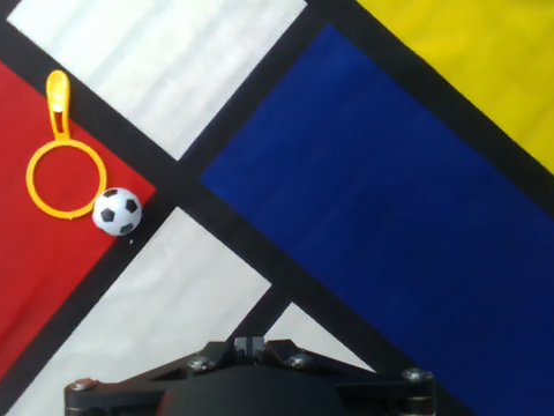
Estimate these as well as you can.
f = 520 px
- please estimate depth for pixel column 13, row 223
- 39.3cm
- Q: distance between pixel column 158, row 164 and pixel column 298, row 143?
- 11.0cm
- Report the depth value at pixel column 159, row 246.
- 40.2cm
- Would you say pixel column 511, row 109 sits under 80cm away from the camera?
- Yes
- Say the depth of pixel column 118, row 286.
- 40.1cm
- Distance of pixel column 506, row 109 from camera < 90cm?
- Yes
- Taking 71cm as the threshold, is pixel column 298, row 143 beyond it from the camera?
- No
